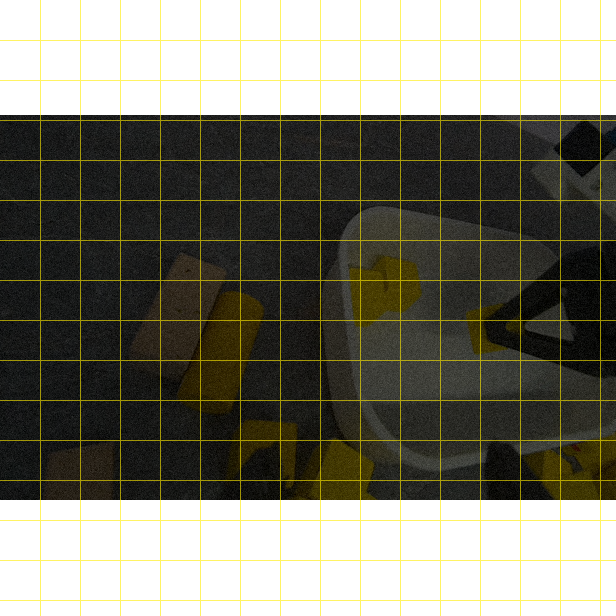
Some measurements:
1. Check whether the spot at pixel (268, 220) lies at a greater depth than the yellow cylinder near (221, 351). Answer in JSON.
{"value": true}
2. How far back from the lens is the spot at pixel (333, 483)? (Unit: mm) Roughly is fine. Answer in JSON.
{"value_mm": 222}
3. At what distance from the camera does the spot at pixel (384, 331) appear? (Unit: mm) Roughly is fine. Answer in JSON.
{"value_mm": 306}
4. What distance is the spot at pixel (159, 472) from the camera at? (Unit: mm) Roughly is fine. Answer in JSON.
{"value_mm": 228}
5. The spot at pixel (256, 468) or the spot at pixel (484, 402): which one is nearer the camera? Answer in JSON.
{"value": "spot at pixel (256, 468)"}
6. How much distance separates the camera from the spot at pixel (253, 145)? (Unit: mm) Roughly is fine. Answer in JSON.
{"value_mm": 337}
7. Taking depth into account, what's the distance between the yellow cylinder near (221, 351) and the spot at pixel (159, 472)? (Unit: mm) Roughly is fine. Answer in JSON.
{"value_mm": 63}
